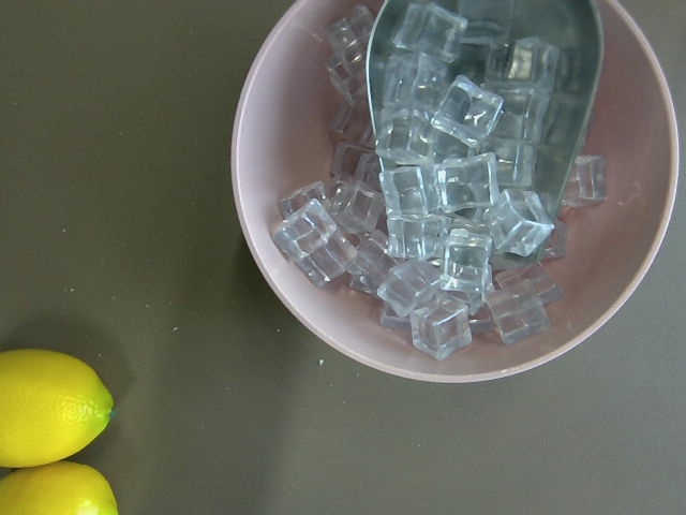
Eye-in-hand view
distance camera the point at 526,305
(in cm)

24.6 cm.

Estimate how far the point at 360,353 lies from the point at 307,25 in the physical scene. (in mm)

157 mm.

